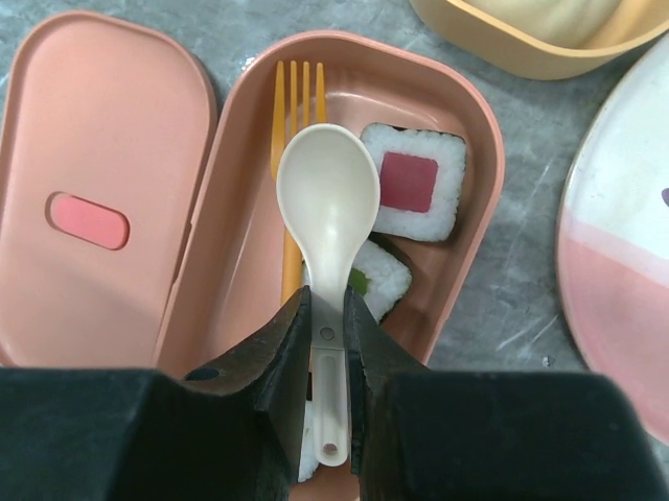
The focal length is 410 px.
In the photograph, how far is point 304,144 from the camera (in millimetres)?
129

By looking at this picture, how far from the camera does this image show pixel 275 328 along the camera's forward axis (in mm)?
106

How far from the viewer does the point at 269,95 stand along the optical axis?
0.16m

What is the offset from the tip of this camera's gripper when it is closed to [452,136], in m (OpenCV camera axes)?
(0.046, -0.060, 0.004)

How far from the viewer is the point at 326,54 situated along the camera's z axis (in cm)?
15.0

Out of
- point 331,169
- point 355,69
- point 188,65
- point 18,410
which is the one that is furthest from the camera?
point 188,65

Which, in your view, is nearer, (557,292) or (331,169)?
(331,169)

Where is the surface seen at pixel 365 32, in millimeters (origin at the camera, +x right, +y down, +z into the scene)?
(10, -94, 179)

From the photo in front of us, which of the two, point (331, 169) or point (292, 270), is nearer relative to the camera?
point (331, 169)

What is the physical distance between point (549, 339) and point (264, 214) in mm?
143

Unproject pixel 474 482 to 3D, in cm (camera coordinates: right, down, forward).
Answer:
(0.9, 1.7, 2.9)

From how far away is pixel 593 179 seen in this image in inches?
6.56

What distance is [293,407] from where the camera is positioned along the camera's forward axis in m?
0.10

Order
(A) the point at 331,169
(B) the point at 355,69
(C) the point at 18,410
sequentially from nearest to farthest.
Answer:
(C) the point at 18,410
(A) the point at 331,169
(B) the point at 355,69

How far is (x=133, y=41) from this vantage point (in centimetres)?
18.5

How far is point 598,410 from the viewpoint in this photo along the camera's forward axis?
1.25 inches

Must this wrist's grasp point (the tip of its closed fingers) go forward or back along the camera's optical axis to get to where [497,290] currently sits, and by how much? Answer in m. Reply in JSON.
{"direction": "forward", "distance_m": 0.038}

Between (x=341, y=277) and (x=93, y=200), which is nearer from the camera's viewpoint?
(x=341, y=277)

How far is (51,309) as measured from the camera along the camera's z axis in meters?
0.21

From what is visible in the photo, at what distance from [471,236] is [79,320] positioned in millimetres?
197

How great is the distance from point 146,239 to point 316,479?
0.451 ft

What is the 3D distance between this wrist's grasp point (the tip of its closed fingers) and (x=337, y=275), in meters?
0.01

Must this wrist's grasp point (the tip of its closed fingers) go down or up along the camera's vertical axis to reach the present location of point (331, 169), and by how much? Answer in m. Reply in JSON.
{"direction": "up", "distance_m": 0.044}

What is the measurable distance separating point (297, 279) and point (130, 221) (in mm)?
94

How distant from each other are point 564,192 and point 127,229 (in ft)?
0.65

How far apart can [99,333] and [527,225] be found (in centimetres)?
21.6

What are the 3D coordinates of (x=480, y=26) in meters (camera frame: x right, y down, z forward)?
(0.046, -0.074, 0.137)
